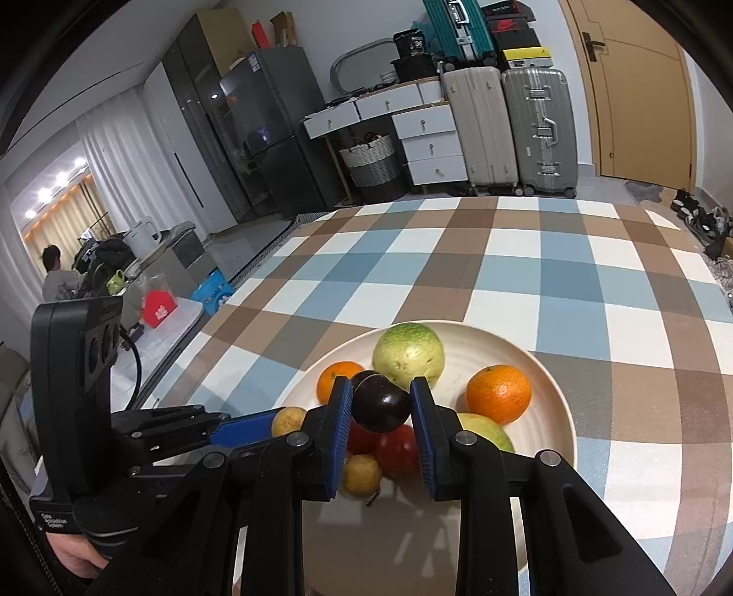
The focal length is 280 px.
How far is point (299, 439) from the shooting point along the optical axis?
0.078 m

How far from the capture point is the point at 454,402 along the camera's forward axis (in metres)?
0.180

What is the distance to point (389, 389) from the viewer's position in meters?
0.120

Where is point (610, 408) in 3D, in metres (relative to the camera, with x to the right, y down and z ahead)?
(0.157, 0.062, 0.136)

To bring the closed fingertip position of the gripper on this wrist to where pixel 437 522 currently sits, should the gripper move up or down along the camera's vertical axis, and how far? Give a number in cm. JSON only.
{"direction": "down", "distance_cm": 8.0}

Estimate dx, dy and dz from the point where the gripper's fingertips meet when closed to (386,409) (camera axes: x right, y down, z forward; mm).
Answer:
(2, 2, -14)

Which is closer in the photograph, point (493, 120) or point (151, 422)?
point (151, 422)

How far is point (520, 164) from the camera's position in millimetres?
1236

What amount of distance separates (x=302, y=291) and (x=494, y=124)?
1432mm

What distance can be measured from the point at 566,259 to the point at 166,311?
1037mm

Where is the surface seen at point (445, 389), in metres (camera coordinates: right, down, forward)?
(0.046, 0.050, 0.190)

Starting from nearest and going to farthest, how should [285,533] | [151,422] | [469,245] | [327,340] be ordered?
[285,533] → [151,422] → [327,340] → [469,245]

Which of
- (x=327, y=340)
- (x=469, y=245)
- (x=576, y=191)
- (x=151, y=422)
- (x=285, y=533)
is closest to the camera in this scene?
(x=285, y=533)

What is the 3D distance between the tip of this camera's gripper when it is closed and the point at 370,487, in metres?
0.062

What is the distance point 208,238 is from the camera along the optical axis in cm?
294.1

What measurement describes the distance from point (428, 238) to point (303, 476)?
1.125 feet

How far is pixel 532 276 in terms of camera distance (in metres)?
0.252

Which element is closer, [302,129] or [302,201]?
[302,129]

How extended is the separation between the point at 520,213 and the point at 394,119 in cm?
141.1

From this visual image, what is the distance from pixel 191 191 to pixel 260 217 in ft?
3.562

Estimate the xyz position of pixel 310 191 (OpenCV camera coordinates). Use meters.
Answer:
(-0.526, -0.950, 1.927)

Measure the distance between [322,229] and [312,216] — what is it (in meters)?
1.675

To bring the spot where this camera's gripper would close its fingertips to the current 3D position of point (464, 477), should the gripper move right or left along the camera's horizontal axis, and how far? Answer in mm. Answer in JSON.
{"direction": "right", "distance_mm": 23}

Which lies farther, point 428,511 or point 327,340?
point 327,340

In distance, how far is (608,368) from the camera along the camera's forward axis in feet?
0.514

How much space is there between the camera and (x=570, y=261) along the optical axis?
0.250 meters

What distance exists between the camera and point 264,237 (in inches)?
87.40
